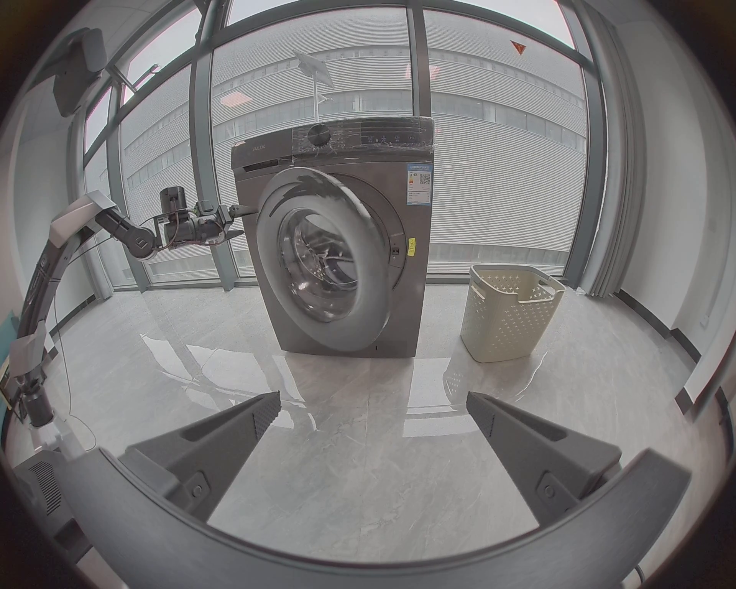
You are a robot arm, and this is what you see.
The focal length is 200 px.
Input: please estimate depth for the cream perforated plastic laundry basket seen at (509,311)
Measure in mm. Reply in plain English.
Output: The distance between the lens and the cream perforated plastic laundry basket seen at (509,311) is 611 millimetres.
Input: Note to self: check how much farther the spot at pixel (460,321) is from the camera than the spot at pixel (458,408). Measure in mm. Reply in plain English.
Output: With the spot at pixel (458,408) set to zero depth, the spot at pixel (460,321) sits at 422 millimetres.
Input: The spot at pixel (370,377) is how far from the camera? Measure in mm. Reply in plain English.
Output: Along the camera's viewing axis, the spot at pixel (370,377) is 733 millimetres out.
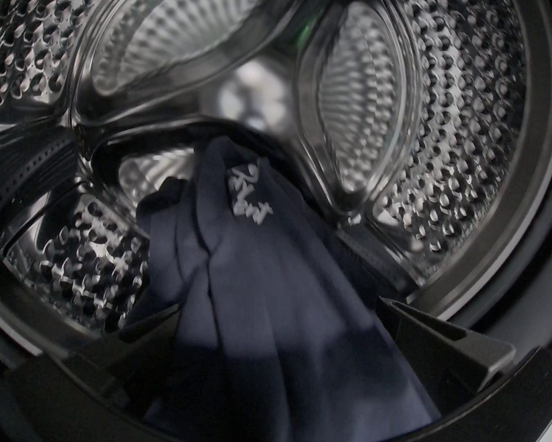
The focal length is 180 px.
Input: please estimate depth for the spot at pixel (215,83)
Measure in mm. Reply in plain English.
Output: The distance between the lens and the spot at pixel (215,83) is 147 millimetres.
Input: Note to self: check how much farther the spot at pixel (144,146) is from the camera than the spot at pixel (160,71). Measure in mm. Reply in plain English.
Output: With the spot at pixel (160,71) set to zero depth, the spot at pixel (144,146) sits at 50 millimetres.
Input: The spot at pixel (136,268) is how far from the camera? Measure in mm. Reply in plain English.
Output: Along the camera's viewing axis, the spot at pixel (136,268) is 200 millimetres out.
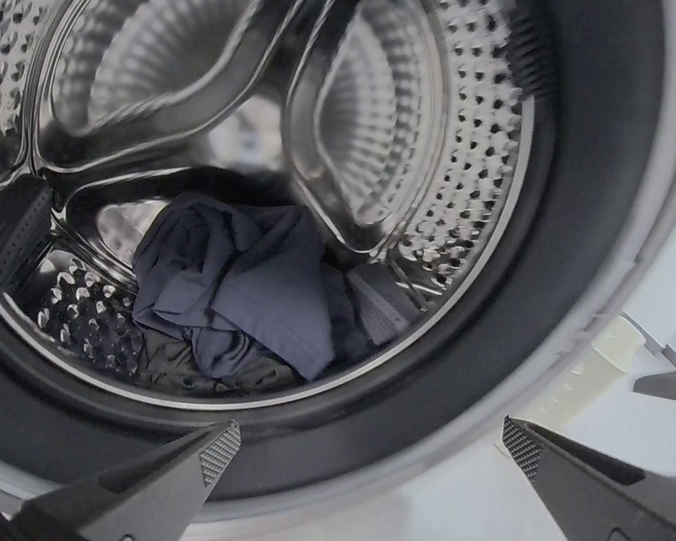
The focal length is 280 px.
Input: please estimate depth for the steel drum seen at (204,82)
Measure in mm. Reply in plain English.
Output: The distance between the lens and the steel drum seen at (204,82) is 225 millimetres.
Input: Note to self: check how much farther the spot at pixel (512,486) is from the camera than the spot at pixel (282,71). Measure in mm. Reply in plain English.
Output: With the spot at pixel (282,71) set to zero depth, the spot at pixel (512,486) sits at 205 millimetres.
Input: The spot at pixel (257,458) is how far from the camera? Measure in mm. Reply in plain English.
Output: Along the camera's viewing axis, the spot at pixel (257,458) is 165 millimetres out.
